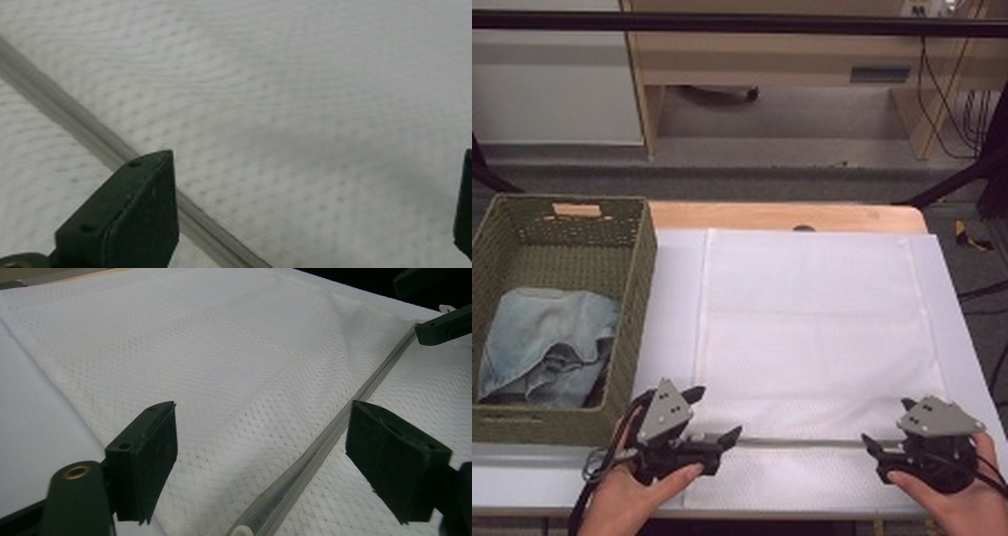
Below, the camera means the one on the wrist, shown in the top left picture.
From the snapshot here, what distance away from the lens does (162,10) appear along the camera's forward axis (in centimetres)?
19.9

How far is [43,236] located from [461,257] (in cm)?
14.8

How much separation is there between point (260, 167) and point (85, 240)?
103 millimetres

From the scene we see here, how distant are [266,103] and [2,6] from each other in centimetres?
11.9

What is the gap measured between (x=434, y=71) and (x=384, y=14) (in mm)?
41

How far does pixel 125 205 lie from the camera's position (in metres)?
0.07

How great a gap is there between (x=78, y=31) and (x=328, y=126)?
0.11 meters

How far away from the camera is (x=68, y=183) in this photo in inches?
5.96

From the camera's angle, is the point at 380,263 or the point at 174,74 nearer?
the point at 380,263

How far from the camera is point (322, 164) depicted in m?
0.16

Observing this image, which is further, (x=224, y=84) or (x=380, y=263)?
(x=224, y=84)

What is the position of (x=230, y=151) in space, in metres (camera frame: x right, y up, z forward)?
(-0.002, -0.007, 0.163)

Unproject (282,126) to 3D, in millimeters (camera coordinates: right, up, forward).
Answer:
(19, 3, 172)

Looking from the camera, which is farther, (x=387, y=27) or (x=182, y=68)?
(x=387, y=27)

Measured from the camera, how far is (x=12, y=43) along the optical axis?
0.18m

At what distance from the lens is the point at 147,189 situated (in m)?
0.08

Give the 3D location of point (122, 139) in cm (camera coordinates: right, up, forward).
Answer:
(-4.2, -0.2, 16.2)

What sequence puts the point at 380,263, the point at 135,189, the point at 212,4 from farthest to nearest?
the point at 212,4 > the point at 380,263 > the point at 135,189

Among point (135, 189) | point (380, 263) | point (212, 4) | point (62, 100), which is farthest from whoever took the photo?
point (212, 4)

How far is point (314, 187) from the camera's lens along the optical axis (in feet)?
0.52

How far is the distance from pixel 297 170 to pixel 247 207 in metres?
0.03

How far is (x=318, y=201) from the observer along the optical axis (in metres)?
0.16

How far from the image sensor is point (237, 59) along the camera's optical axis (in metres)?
0.19
